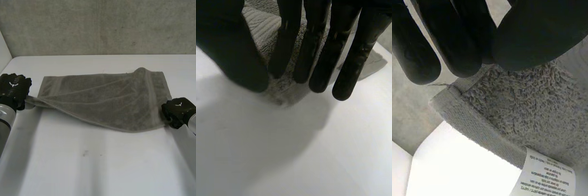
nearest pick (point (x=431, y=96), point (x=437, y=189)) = Point (x=437, y=189).
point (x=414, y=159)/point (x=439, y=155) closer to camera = Point (x=439, y=155).
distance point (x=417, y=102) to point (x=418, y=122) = 5.3 centimeters.
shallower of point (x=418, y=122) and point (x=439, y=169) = Point (x=439, y=169).
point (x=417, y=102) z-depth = 67.7 centimeters.
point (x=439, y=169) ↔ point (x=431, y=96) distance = 23.2 centimeters.
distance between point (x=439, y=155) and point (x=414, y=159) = 14.1 centimeters.
